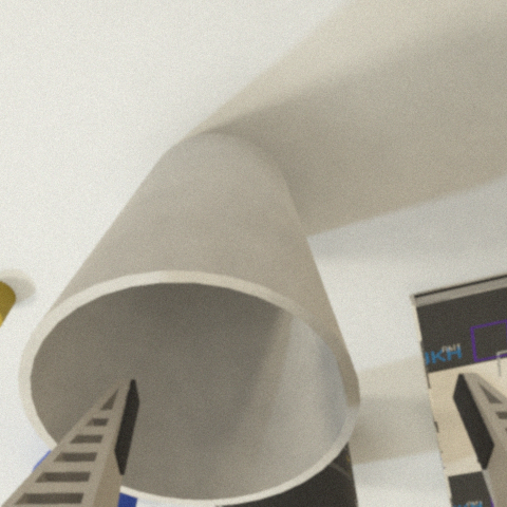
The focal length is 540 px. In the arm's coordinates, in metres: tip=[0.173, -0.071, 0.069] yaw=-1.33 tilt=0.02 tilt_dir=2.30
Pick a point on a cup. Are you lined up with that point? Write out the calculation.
Cup: pixel (200, 344)
Where the gripper would land: (282, 212)
Gap right in the picture ~ -0.033 m
Gap up in the picture ~ -0.031 m
Picture right, in the arm's axes = (cos(yaw), sin(yaw)) = (cos(-1.33), sin(-1.33)) = (0.238, -0.971)
Picture up, in the arm's axes = (-sin(yaw), cos(yaw)) = (0.971, 0.238)
Move = gap right * picture right + gap up * picture up = -0.033 * (0.238, -0.971) + (-0.031) * (0.971, 0.238) = (-0.038, 0.025) m
Target = tip + move = (0.173, -0.071) + (-0.038, 0.025) = (0.135, -0.046) m
Distance to move = sqrt((-0.038)**2 + 0.025**2) = 0.045 m
Lined up (within 0.02 m)? 0.045 >= 0.02, so no
